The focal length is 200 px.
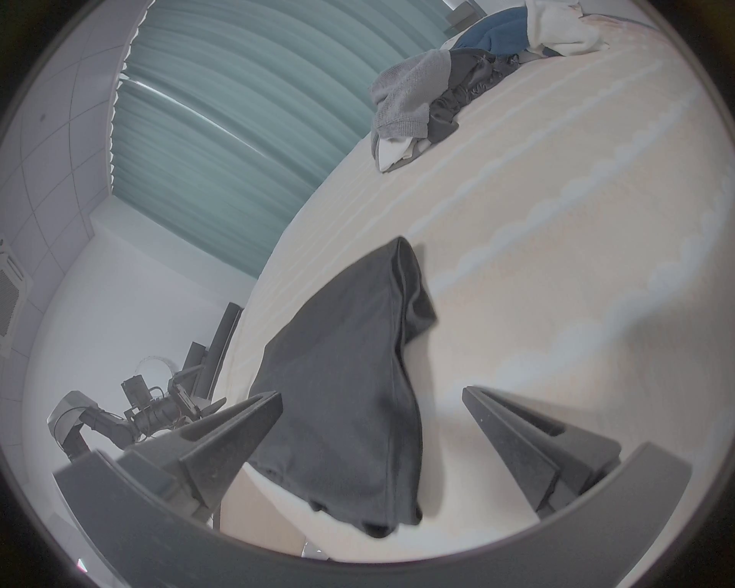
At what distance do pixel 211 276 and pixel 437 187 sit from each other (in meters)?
2.781

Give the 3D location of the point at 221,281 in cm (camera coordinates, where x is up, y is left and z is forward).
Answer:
(16.7, 184.5, 217.3)

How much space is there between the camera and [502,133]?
0.469 ft

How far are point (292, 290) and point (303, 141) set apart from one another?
142.6cm

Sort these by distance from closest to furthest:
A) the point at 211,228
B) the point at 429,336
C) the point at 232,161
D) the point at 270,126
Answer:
the point at 429,336 < the point at 270,126 < the point at 232,161 < the point at 211,228

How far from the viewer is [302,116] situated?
3.509 feet

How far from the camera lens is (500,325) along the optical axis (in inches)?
3.52

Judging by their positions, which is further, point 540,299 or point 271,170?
point 271,170

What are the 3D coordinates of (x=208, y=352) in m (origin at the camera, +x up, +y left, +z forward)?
(-0.648, 1.772, 1.809)

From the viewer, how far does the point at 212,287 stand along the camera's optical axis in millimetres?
2070

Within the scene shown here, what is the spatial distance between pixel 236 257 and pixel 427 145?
262.7 centimetres

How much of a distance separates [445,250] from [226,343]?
2.590 meters

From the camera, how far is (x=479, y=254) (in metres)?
0.118

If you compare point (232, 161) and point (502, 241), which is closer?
point (502, 241)

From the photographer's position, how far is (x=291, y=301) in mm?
385

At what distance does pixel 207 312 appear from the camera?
2.100 m

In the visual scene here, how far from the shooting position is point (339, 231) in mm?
359

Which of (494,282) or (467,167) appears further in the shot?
(467,167)

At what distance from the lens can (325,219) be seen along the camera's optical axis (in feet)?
1.672

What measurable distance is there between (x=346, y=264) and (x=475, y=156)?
0.199m

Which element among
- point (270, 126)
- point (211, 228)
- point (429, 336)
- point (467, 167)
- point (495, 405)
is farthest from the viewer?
point (211, 228)

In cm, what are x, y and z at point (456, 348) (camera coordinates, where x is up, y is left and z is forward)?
(-3.0, -5.0, 10.4)

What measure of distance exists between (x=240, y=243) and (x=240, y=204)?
54.6cm
